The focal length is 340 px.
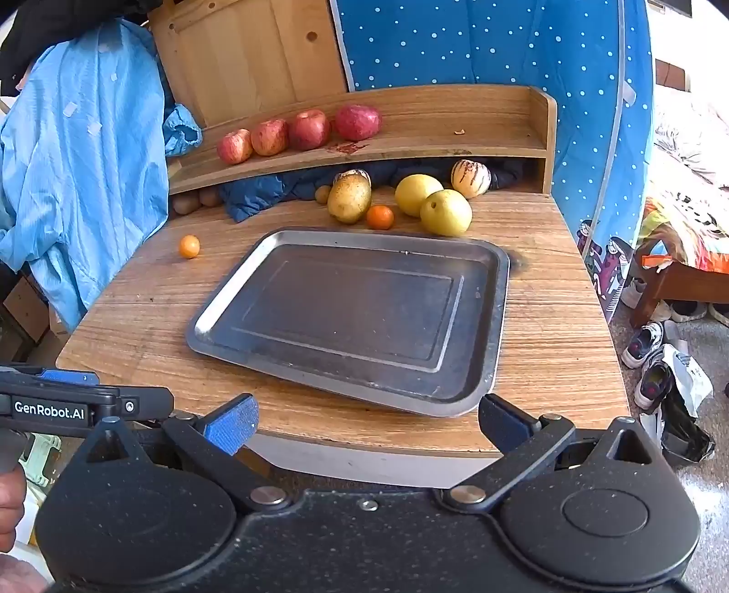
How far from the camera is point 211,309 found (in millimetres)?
349

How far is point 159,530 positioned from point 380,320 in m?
0.27

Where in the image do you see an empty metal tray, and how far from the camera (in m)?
[501, 292], 0.284 m

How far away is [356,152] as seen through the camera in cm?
43.8

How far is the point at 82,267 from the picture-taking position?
1.401 feet

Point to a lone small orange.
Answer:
(189, 247)

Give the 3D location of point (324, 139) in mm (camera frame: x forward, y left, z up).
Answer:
(469, 67, 265)

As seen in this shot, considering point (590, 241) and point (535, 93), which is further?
point (590, 241)

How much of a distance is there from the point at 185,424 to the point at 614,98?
569mm

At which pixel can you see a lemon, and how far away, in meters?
[417,194], 0.379 meters

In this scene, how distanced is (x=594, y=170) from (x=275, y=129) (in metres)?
0.51

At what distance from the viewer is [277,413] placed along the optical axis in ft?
0.85

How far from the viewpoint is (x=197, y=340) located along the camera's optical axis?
314 millimetres

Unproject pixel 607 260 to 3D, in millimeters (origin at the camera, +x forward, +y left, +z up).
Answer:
(513, -442, 98)

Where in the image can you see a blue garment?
(82, 160)

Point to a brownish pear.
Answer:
[350, 197]

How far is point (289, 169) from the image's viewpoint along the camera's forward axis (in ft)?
1.53

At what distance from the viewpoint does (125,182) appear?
0.47 meters

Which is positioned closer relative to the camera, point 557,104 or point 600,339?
point 600,339

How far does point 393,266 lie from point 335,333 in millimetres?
99

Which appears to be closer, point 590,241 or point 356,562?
point 356,562

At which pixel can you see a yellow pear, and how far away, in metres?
[445,212], 0.332 metres

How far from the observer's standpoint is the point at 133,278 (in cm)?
45.4
